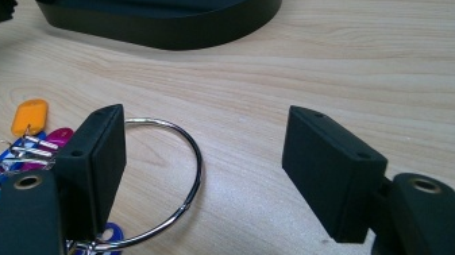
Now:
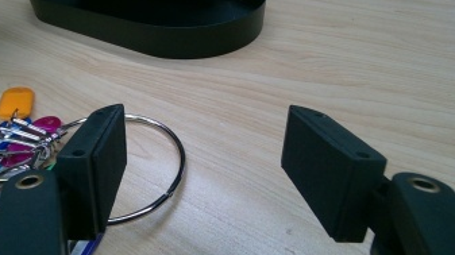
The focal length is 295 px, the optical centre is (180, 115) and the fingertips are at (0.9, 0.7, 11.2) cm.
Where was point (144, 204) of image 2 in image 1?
[162, 219]
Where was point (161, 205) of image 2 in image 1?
[179, 219]
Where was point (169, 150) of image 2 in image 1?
[185, 154]
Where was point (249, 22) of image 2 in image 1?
out of view
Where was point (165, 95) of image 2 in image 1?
[179, 92]
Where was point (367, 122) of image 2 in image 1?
[415, 100]
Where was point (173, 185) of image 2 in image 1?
[190, 195]
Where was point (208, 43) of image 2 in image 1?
[221, 28]
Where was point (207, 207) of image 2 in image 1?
[228, 216]
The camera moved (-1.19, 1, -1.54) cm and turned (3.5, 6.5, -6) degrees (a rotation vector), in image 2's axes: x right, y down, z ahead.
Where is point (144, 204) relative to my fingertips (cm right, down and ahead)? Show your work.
Match in image 1: (162, 219)
Lens distortion: small
Corrected for the turn = (162, 219) rotated by (-3.5, -6.5, 6) degrees = (115, 237)
Parallax in y = 237 - 204 = 33 px
Pixels from centre = 237 - 115 = 122 px
Depth = (focal length * move down - pixels from centre * move ahead) / parallax = (295 * 1 - 122 * (-1.54)) / 33 = (295 - (-187.88)) / 33 = 482.88 / 33 = 14.6 cm
Right of the camera = (x - centre x) * depth / focal length = (144 - 180) * 14.6 / 295 = -1.8 cm
Down from the camera = (y - centre y) * depth / focal length = (204 - 115) * 14.6 / 295 = 4.4 cm
From the fingertips = (right, down, depth) - fingertips = (-1.8, 4.4, 14.6) - (0.9, 0.7, 11.2) = (-2.7, 3.7, 3.4) cm
Between the fingers? no
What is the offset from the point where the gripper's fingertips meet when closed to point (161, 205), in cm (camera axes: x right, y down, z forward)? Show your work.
Match in image 1: (179, 219)
Lens distortion: small
Corrected for the turn = (179, 219) rotated by (-3.5, -6.5, 6) degrees = (133, 238)
Parallax in y = 238 - 205 = 33 px
Pixels from centre = 238 - 115 = 123 px
Depth = (focal length * move down - pixels from centre * move ahead) / parallax = (295 * 1 - 123 * (-1.54)) / 33 = (295 - (-189.42)) / 33 = 484.42 / 33 = 14.7 cm
Right of the camera = (x - centre x) * depth / focal length = (161 - 180) * 14.7 / 295 = -0.9 cm
Down from the camera = (y - centre y) * depth / focal length = (205 - 115) * 14.7 / 295 = 4.5 cm
From the fingertips = (right, down, depth) - fingertips = (-0.9, 4.5, 14.7) - (0.9, 0.7, 11.2) = (-1.8, 3.8, 3.5) cm
Between the fingers? no
